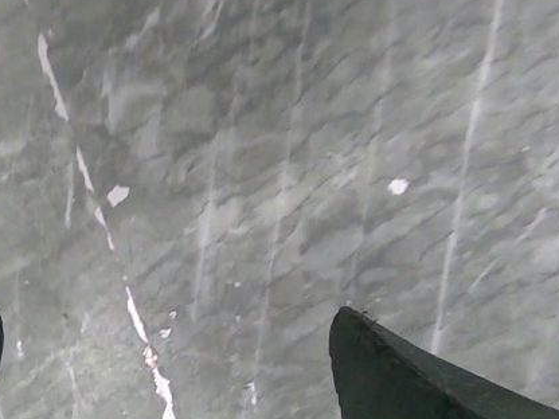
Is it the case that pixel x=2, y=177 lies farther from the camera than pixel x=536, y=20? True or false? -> false
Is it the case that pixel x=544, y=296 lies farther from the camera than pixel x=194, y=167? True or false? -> true
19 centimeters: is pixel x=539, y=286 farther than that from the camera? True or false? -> true
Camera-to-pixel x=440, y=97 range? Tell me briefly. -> From the lens, pixel x=440, y=97 is about 24.2 centimeters away.
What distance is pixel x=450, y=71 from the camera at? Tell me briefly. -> Relative to the camera, pixel x=450, y=71 sits at a depth of 24.2 centimeters.
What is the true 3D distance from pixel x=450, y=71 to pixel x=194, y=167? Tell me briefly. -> Measured point to point, pixel x=450, y=71 and pixel x=194, y=167 are 10.7 centimeters apart.
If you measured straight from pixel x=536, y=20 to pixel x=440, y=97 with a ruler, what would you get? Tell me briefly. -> A string stretched from pixel x=536, y=20 to pixel x=440, y=97 would measure 4.7 centimeters.
